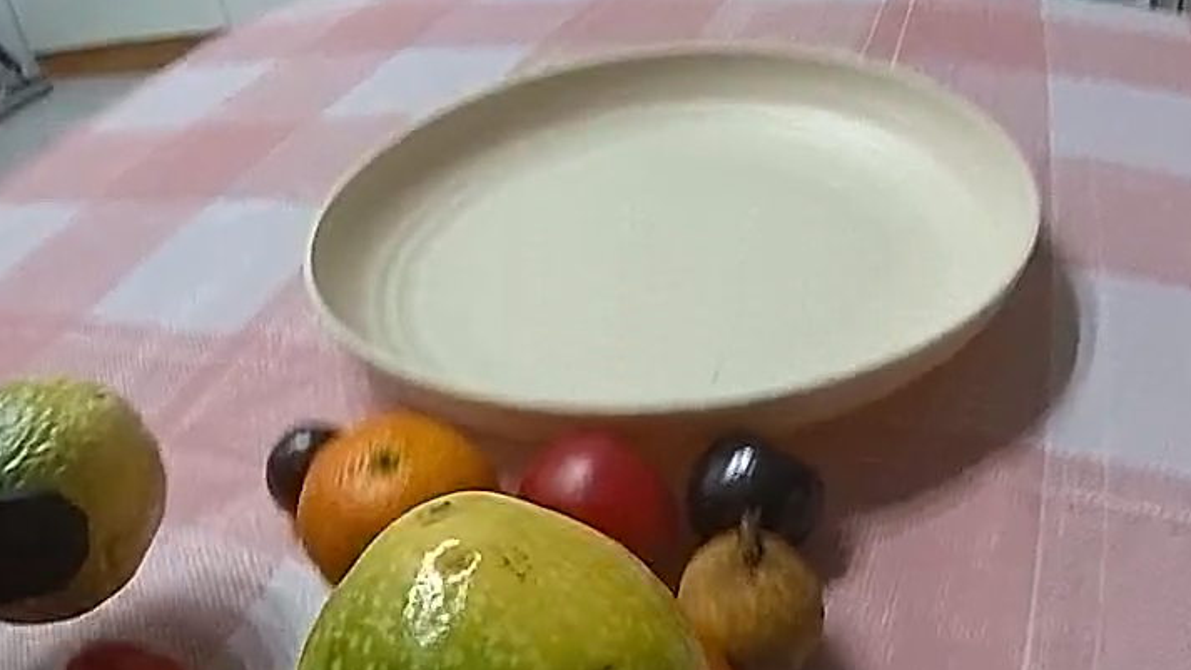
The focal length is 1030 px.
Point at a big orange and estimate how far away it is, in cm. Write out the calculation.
Location: (385, 463)
Edge pixels: (297, 531), (461, 434)
Size in the image = sqrt((461 - 297)^2 + (531 - 434)^2) = 191 px
Real size ≈ 3.5 cm
Depth = focal length * real size / size in the image = 1030 * 3.5 / 191 = 18.9 cm
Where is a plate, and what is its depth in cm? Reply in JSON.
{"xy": [727, 229], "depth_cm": 27.4}
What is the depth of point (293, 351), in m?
0.283
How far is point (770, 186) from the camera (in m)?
0.284
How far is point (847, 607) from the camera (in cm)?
17.9
